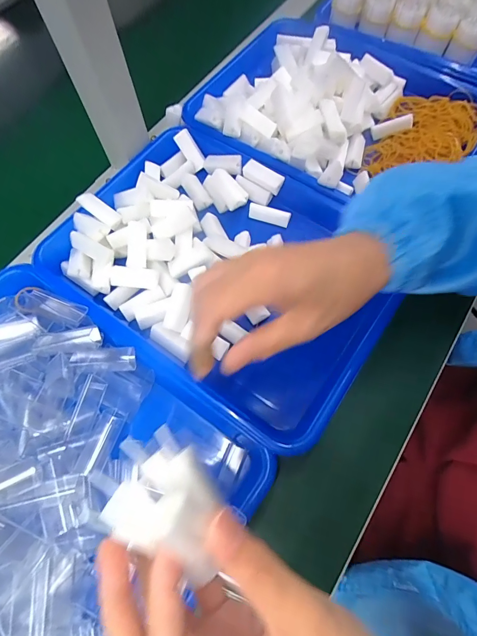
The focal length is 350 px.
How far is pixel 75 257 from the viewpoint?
13.83 inches

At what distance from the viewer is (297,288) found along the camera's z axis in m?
0.21

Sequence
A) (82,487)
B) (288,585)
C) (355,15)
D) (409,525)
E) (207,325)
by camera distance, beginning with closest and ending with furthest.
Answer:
1. (288,585)
2. (207,325)
3. (82,487)
4. (409,525)
5. (355,15)

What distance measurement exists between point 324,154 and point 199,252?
187 mm

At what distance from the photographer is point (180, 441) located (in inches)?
12.49

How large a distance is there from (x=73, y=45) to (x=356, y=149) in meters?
0.32

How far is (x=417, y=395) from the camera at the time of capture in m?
0.34

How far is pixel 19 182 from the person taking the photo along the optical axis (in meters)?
0.61

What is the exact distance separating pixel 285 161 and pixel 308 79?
0.442ft

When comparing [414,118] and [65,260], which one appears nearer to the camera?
[65,260]

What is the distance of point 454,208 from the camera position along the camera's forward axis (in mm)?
216

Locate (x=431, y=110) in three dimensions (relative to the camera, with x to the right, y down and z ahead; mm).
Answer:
(236, -252, 431)

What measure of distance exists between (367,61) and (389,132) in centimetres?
10.6

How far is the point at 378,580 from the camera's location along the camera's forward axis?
0.30 meters

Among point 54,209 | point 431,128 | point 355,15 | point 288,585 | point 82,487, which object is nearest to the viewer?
point 288,585

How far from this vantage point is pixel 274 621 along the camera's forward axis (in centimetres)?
15.6

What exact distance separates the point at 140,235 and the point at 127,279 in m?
0.05

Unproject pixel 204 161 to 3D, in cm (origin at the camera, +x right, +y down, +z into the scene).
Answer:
(-4.1, -18.6, 42.0)

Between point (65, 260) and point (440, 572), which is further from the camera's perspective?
point (65, 260)

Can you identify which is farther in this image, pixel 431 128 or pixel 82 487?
pixel 431 128

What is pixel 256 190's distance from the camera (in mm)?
402

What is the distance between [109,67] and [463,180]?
0.31 metres

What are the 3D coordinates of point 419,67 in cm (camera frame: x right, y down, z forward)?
(23.7, -32.8, 46.2)
